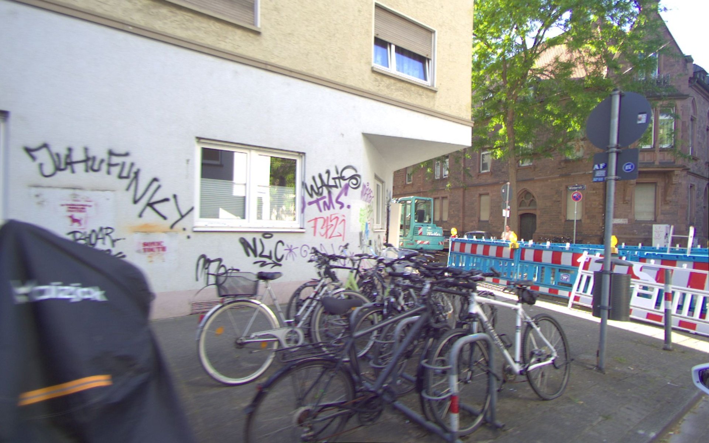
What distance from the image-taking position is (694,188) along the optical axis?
21.5 metres

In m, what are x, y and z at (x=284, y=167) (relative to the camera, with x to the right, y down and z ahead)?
(-2.32, -1.73, 11.57)

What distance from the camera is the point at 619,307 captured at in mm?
6047

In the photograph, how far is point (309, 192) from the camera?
21.7 feet

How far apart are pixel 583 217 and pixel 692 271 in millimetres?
17769

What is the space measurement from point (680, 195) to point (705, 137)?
6911 millimetres

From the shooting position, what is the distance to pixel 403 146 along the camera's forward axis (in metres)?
9.34

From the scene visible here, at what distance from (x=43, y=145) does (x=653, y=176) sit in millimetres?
24936

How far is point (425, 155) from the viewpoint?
10511mm

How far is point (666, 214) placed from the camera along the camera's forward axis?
63.7 feet

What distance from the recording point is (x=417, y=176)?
34347 millimetres

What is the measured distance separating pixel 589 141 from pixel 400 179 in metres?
32.8

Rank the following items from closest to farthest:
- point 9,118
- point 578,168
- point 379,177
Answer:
1. point 9,118
2. point 379,177
3. point 578,168

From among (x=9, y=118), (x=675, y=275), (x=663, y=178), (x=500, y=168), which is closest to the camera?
(x=9, y=118)

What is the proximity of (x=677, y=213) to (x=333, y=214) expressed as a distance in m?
21.4

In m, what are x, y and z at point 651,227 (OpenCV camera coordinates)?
(15.01, 0.15, 18.55)

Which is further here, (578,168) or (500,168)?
(500,168)

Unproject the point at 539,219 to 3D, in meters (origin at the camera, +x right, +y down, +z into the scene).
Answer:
(11.80, -0.28, 23.56)

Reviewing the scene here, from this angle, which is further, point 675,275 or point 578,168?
point 578,168

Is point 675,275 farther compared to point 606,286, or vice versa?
point 675,275

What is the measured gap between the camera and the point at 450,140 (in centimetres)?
893

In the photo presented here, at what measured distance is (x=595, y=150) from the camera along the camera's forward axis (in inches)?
156

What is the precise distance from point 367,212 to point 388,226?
2611 mm
